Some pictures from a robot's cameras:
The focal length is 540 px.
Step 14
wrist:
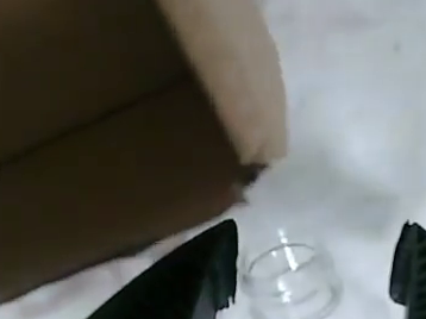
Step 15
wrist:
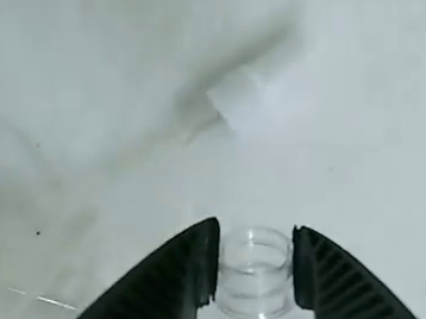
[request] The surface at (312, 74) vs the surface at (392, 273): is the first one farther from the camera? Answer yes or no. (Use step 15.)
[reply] No
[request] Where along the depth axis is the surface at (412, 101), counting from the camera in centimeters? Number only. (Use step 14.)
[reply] 11.7
